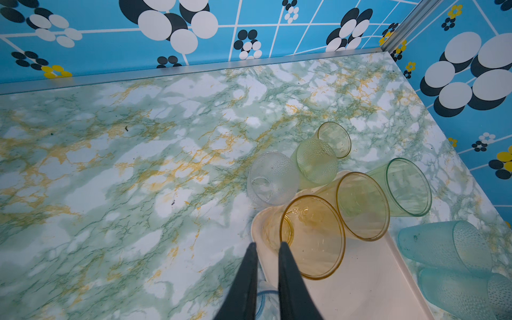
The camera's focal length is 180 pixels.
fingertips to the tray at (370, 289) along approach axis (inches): 5.2
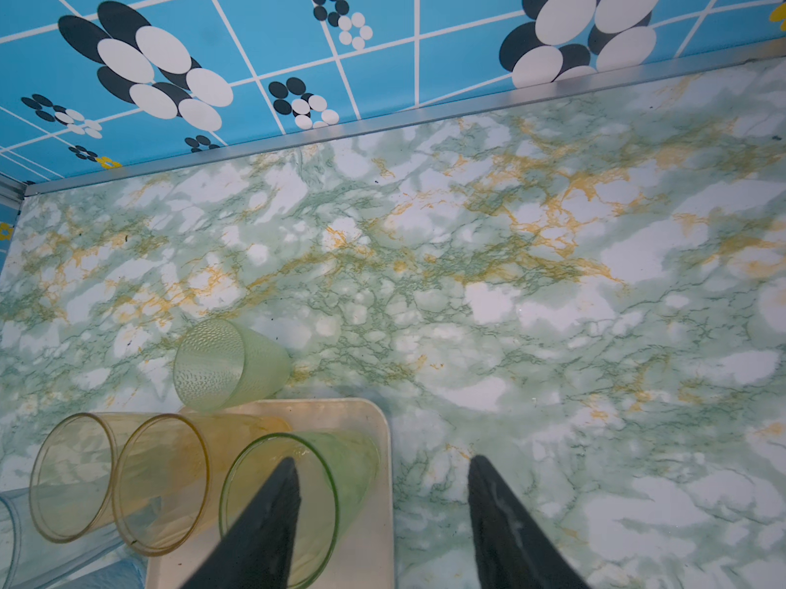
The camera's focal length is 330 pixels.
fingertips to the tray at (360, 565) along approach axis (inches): 4.1
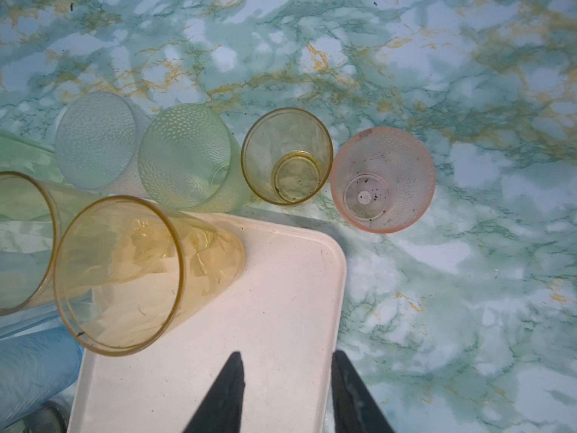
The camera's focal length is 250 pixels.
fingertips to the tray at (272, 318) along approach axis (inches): 5.3
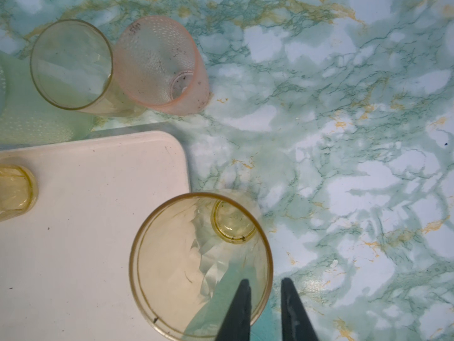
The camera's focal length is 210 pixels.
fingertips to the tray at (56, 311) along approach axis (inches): 3.8
